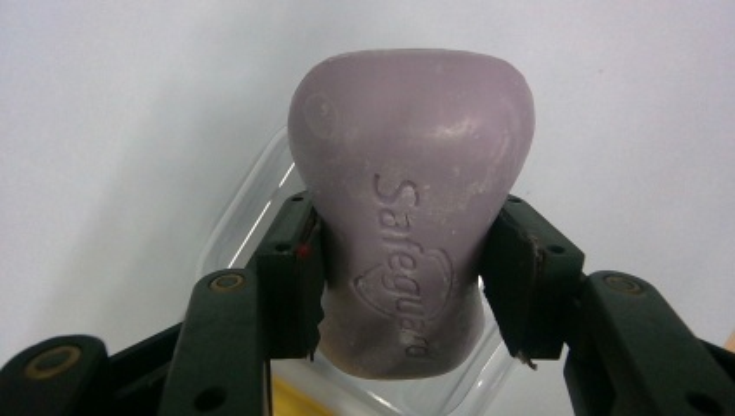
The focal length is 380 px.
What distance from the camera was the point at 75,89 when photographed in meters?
0.17

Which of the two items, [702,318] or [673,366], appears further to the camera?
[702,318]

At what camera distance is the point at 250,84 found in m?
0.17

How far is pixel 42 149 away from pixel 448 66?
0.630ft

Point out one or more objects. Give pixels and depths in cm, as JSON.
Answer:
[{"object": "purple soap bar", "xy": [408, 200], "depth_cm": 7.7}]

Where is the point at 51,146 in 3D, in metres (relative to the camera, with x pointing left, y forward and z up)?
(0.145, 0.171, 0.028)

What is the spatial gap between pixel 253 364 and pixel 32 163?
0.19 m

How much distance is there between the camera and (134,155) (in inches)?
6.73

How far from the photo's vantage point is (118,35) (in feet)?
0.55

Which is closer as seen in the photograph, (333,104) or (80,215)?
(333,104)

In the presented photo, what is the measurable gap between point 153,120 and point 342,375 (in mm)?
144

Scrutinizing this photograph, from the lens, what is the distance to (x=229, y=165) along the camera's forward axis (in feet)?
0.56

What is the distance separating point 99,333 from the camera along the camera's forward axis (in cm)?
17.6

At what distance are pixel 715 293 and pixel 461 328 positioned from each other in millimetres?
154

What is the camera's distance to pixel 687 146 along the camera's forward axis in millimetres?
166

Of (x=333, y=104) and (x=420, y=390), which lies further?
(x=420, y=390)

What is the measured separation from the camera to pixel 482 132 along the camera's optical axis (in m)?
0.07

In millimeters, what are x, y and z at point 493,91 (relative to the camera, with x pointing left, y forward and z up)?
(-24, 73, 23)
